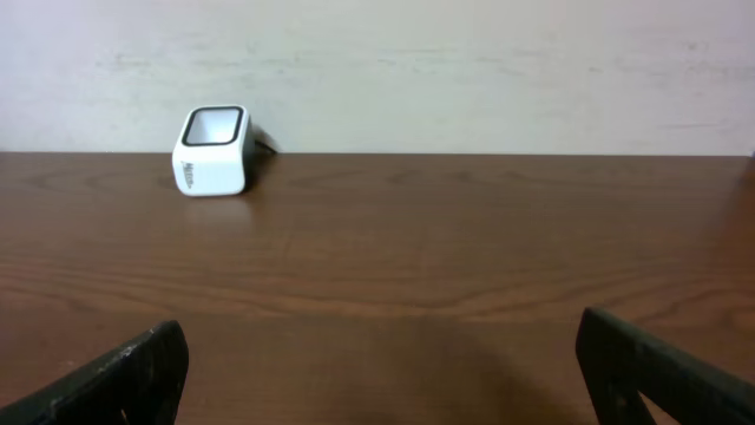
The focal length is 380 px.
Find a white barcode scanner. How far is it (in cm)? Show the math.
Pixel: (208, 152)
Edges: (174, 150), (243, 150)
Size in pixels = 243 - 174 = 69 px
Physical size ≈ 8.6 cm
Distance = focal length · physical size / size in pixels = 380 · 8.6 / 69 = 47.4 cm
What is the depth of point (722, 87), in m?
0.526
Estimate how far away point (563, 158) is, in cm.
57.8
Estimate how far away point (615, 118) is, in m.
0.557
